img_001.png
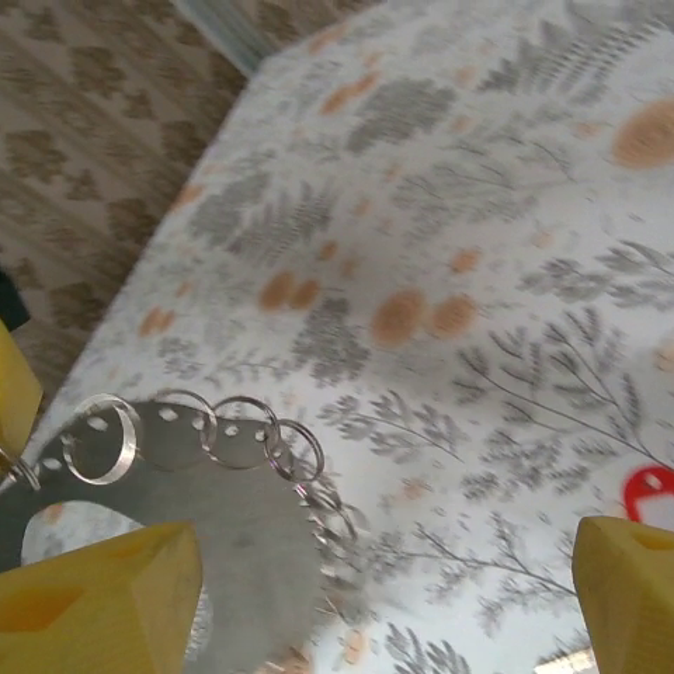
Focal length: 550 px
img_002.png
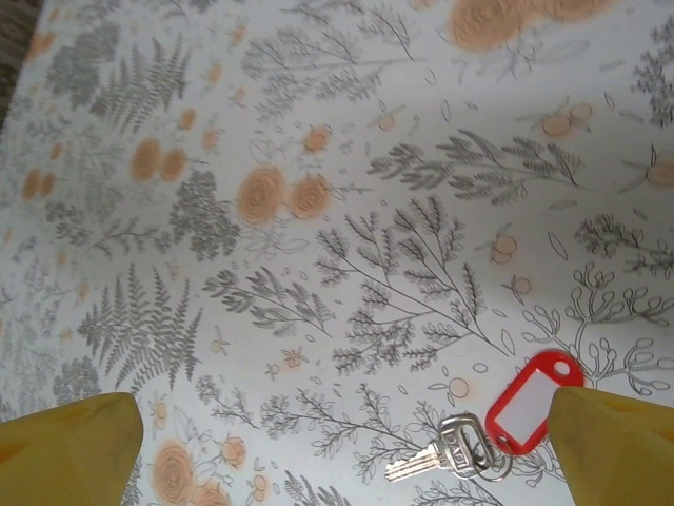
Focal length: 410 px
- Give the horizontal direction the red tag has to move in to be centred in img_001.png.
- Left
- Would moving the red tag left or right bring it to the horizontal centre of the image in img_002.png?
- Left
